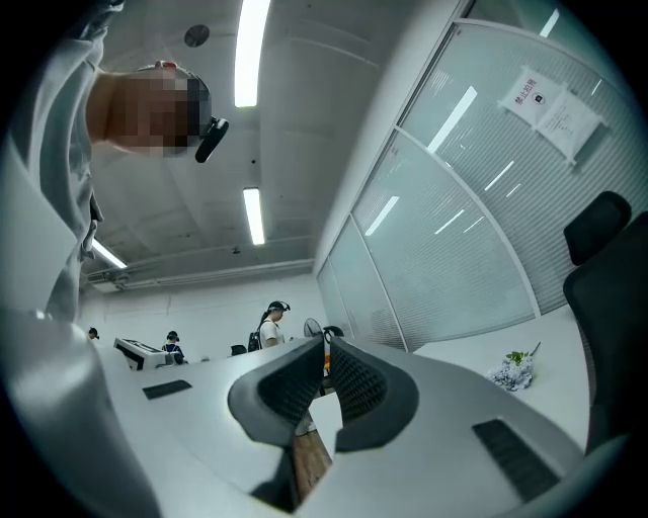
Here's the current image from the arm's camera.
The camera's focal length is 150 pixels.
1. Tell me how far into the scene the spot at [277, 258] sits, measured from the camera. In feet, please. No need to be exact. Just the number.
15
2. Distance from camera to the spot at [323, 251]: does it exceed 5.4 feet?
Yes.
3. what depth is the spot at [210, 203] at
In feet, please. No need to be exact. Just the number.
9
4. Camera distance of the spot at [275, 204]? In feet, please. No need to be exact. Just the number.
10
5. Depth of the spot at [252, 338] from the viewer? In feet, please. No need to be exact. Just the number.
6
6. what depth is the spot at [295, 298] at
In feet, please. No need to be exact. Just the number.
13
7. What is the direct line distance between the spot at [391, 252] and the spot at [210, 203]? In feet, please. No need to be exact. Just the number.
12
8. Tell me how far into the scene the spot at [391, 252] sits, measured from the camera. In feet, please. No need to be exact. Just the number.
5
